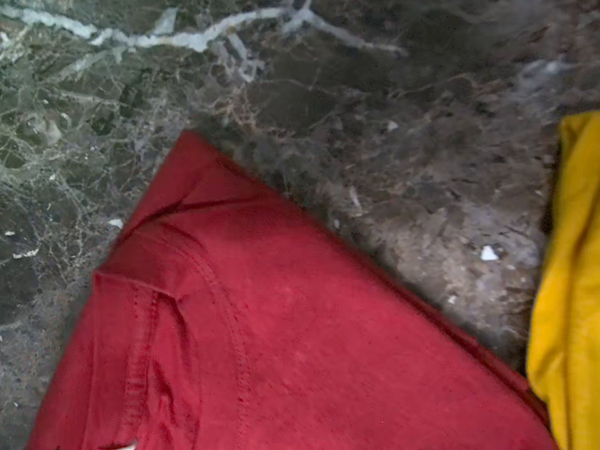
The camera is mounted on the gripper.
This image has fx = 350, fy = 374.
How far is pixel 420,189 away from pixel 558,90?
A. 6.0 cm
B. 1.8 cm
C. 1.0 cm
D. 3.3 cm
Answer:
A.
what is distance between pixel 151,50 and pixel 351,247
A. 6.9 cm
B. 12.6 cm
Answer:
B.
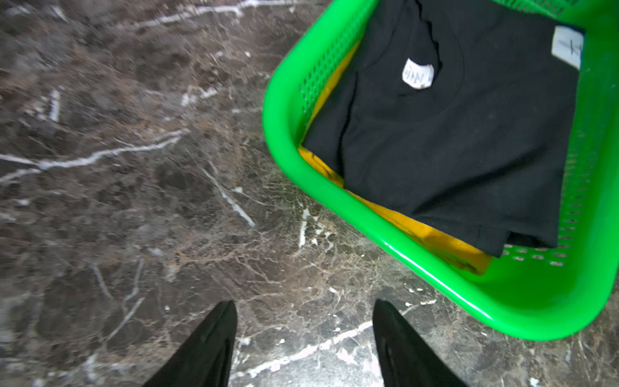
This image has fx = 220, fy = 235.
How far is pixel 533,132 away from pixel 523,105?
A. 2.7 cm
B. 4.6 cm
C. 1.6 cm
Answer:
A.
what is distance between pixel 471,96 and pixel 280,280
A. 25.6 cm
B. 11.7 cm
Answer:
A.
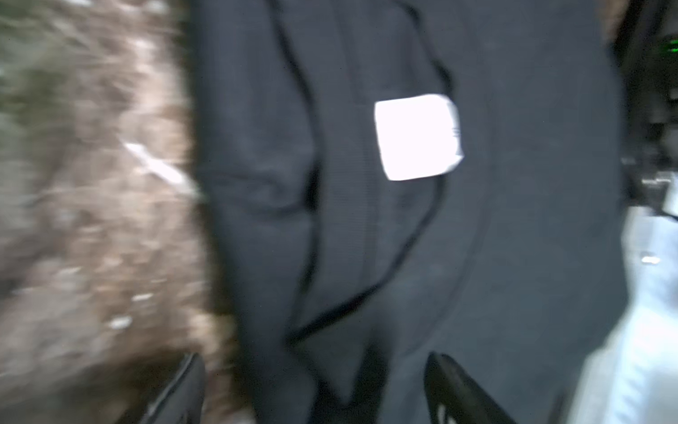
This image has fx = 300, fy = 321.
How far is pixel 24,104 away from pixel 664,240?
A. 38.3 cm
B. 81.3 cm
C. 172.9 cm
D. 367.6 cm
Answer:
A.
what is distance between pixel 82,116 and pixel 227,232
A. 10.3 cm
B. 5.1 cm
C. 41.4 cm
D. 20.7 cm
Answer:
B.
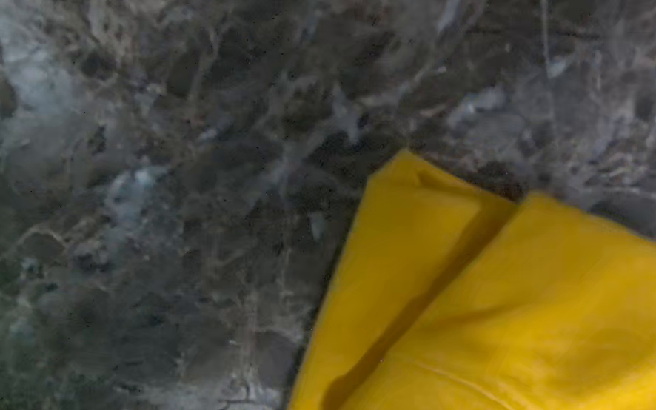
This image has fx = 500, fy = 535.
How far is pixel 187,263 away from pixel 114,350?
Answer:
3.2 cm
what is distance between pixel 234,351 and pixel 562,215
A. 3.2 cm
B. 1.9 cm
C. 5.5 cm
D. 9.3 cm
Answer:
D.
